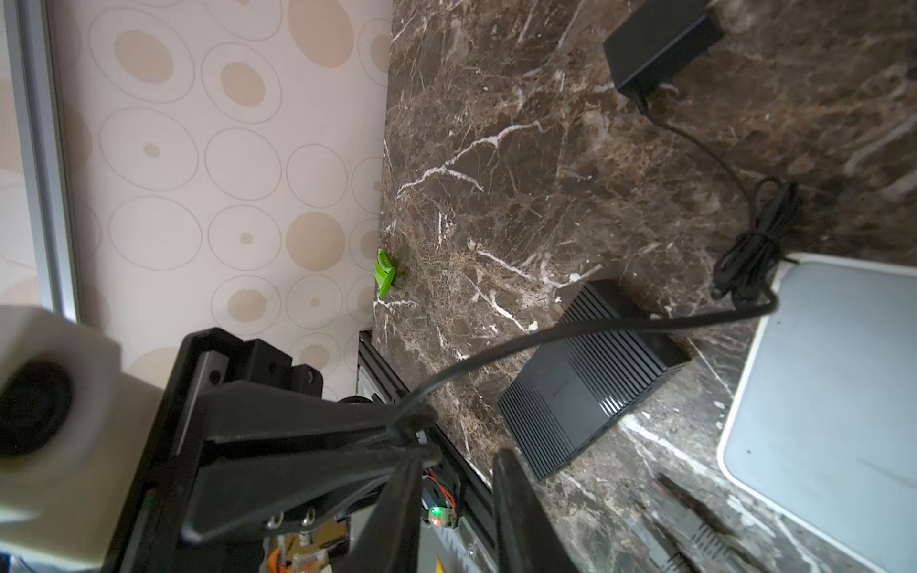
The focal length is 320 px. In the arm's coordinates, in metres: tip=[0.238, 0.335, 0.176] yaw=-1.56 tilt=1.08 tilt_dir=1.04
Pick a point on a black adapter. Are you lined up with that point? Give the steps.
Black adapter: pixel (670, 30)
Where the gripper would land if it went straight down: (698, 378)
Error right in the picture ≈ 0.000 m
Error up in the picture ≈ 0.175 m
Picture right, in the arm's axes = (cos(yaw), sin(yaw)) = (cos(-1.56), sin(-1.56)) = (0.011, -1.000)
Picture up, in the arm's axes = (-sin(yaw), cos(yaw)) = (1.000, 0.011)
Move = error right · picture right + error up · picture up = 0.000 · (0.011, -1.000) + 0.175 · (1.000, 0.011) = (0.175, 0.002) m
Goal = tip + move = (0.238, 0.335) + (0.175, 0.002) = (0.413, 0.337) m
Distance to move = √(0.175² + 0.002²) = 0.175 m
Lined up (within 0.02 m)? 0.175 ≥ 0.02, so no
